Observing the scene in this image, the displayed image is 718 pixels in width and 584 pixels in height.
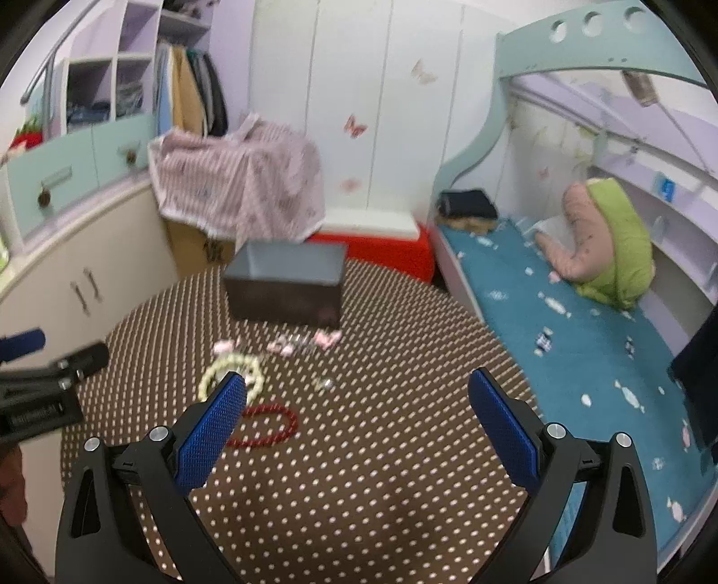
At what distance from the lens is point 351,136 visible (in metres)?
1.395

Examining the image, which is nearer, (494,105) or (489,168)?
(494,105)

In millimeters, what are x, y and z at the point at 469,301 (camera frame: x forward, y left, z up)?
(980, -431, -11)

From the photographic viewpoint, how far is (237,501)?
16.7 cm

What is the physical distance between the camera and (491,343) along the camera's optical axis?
33.5 centimetres

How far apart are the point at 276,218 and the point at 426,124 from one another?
3.366 ft

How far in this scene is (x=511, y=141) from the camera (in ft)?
4.292

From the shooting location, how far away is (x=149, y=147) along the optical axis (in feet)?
2.428

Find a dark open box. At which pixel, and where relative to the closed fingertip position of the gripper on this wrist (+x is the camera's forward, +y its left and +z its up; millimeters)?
[287,281], offset (173, 74, 56)

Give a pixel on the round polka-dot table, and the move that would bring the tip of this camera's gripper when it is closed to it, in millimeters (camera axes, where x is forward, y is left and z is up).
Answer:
(382,472), offset (73, -23, -111)

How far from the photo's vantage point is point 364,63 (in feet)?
3.675

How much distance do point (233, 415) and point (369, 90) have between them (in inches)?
65.02

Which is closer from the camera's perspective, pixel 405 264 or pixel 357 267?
pixel 357 267

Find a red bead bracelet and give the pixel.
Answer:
(269, 427)

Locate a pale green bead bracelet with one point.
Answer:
(212, 371)

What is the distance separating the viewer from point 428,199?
160.7 centimetres

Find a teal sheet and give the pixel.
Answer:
[561,337]

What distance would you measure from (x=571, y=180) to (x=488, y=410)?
2142 mm

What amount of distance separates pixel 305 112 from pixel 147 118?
87.4cm

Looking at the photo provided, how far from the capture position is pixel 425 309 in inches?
15.15

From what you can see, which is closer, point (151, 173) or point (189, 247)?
point (151, 173)

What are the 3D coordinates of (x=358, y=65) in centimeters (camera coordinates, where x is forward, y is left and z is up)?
(113.0, -2.4, 127.9)
